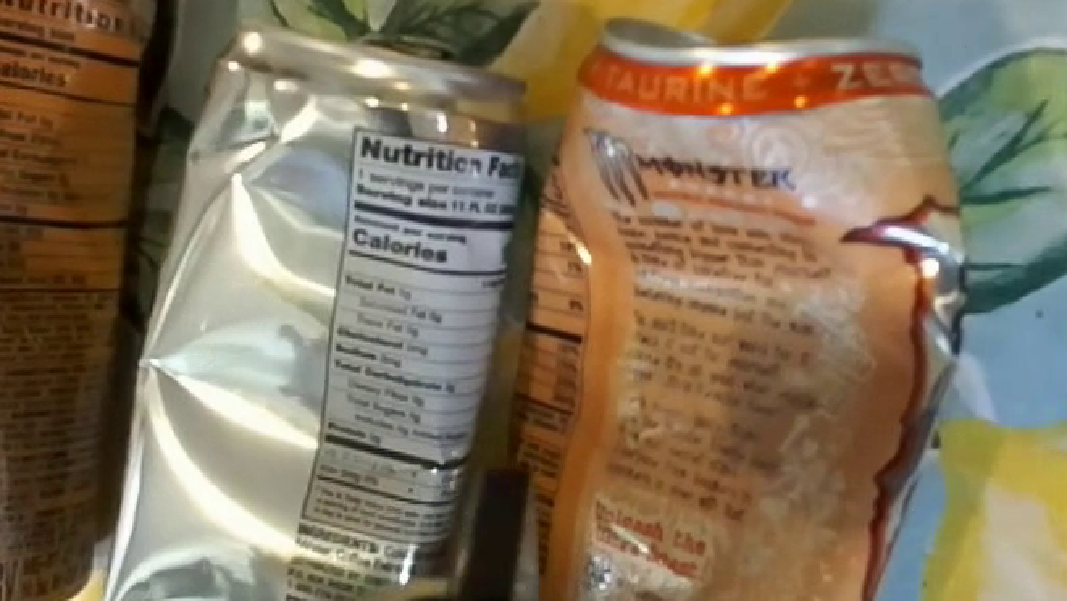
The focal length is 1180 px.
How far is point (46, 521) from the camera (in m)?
0.271
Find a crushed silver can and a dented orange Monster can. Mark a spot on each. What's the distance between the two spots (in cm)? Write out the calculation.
Crushed silver can: at (309, 323), depth ≈ 21.3 cm
Dented orange Monster can: at (746, 306), depth ≈ 19.8 cm
Offset in the image plane ≈ 7.7 cm
Depth offset = 21.3 - 19.8 = 1.5 cm
Straight-line distance = √(offset in the image plane² + depth offset²) = √(7.7² + 1.5²) = 7.8 cm
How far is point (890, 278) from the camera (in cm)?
17.7
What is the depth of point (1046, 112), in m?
0.205
